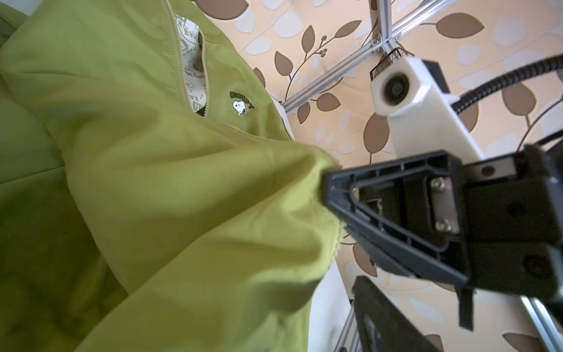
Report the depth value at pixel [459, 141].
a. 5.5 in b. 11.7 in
a

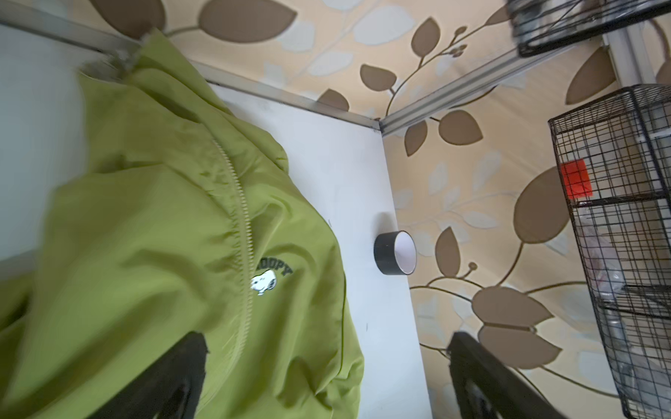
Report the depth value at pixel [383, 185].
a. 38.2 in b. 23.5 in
b

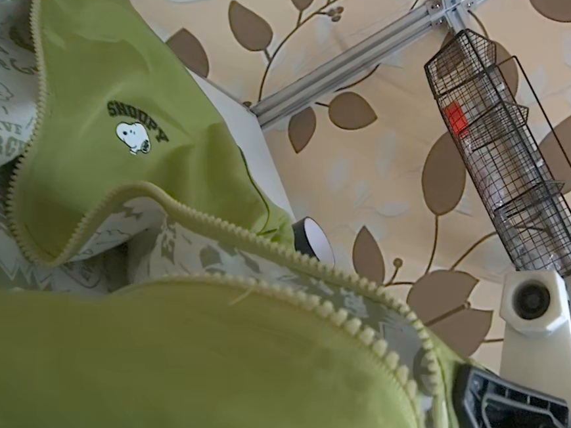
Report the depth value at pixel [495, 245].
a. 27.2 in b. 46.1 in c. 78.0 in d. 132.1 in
a

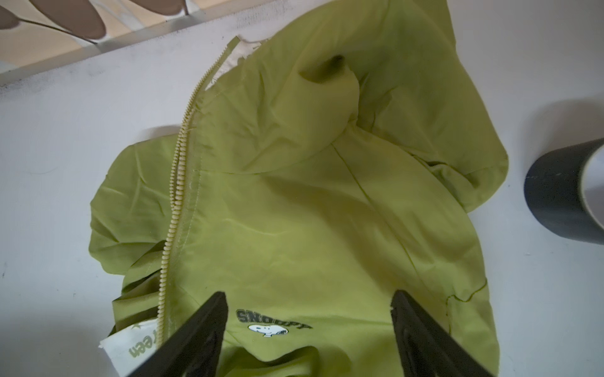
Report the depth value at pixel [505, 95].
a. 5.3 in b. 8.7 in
b

